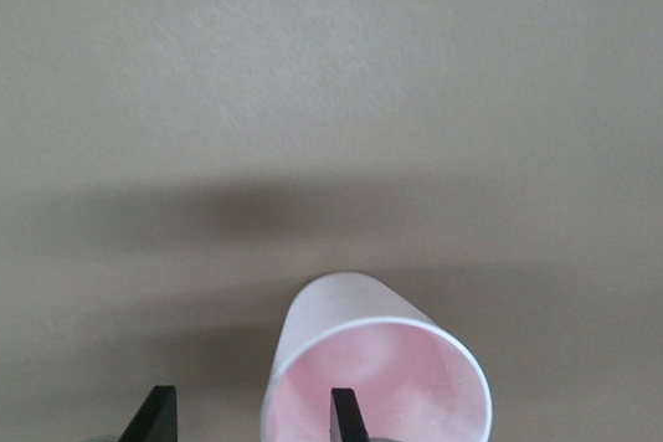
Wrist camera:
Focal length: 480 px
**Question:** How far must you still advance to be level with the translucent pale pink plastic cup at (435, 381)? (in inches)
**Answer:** 1.1 inches

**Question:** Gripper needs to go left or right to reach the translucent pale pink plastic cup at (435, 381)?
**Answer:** Right

